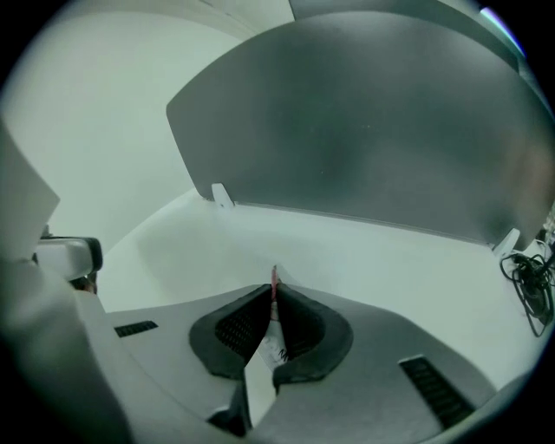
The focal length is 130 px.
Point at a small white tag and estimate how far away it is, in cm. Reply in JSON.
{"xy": [223, 195], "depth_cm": 25.6}
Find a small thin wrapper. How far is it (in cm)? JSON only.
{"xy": [274, 278], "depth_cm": 13.6}
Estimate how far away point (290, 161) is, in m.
0.16
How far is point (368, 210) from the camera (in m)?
0.15
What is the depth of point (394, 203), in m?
0.13
